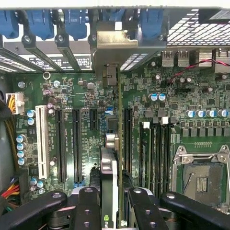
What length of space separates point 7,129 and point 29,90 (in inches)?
2.02

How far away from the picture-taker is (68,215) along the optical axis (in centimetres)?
9.2

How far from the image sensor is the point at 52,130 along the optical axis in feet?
0.732

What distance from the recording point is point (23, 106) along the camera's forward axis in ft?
0.698

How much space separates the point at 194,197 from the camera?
24.8 centimetres

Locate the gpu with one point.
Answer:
[109,158]

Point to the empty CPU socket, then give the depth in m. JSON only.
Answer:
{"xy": [201, 178], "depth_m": 0.248}

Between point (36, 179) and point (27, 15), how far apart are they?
7.29 inches

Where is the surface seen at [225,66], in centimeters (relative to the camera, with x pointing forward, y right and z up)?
(20.8, 11.6, 5.1)

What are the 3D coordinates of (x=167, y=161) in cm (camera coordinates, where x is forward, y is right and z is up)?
(23.9, 6.5, -5.8)

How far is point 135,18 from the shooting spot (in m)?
0.113

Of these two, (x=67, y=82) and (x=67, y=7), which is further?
(x=67, y=82)

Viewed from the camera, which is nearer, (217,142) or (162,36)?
(162,36)

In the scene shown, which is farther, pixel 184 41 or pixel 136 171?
pixel 136 171

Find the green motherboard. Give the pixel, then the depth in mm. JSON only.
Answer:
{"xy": [172, 96], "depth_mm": 235}

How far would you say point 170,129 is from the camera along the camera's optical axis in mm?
231

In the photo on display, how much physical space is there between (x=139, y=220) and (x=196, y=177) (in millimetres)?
194

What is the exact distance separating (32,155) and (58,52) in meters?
0.144

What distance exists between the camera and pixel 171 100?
0.235 meters

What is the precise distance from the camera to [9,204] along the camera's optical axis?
0.185 m
